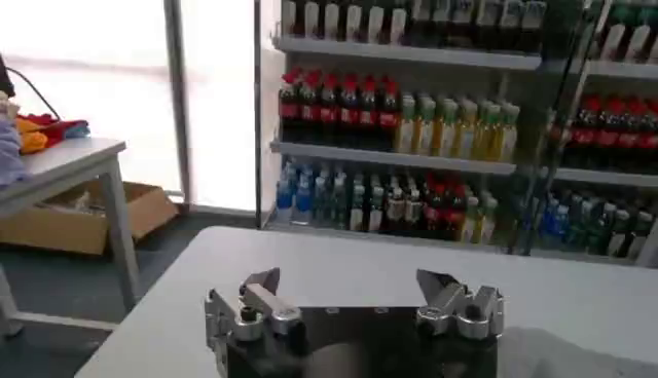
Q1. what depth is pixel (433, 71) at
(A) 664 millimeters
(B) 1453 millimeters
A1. (B) 1453 millimeters

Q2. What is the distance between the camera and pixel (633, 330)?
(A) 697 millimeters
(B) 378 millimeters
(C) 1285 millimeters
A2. (B) 378 millimeters

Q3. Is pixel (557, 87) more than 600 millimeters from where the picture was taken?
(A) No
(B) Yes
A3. (B) Yes

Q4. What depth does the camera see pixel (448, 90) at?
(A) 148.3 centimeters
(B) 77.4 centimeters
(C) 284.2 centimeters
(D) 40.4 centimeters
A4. (A) 148.3 centimeters

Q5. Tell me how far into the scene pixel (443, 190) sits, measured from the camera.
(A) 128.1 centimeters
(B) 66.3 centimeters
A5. (A) 128.1 centimeters

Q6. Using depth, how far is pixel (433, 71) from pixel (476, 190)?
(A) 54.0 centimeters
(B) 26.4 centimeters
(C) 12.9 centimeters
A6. (A) 54.0 centimeters

